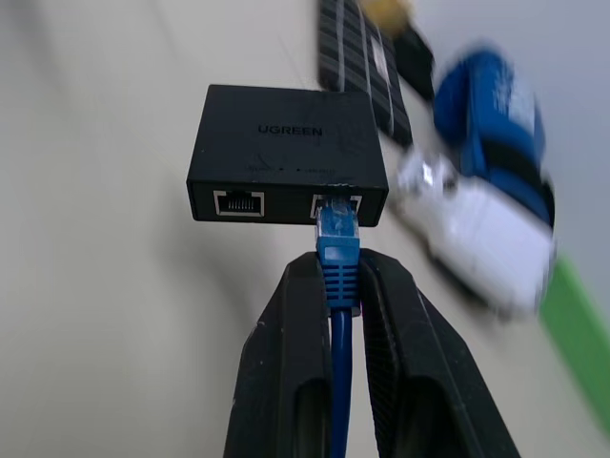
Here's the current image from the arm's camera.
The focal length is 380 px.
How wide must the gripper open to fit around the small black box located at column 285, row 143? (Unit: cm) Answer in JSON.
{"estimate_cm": 5.6}
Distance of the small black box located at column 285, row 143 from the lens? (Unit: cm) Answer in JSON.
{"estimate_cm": 11.4}
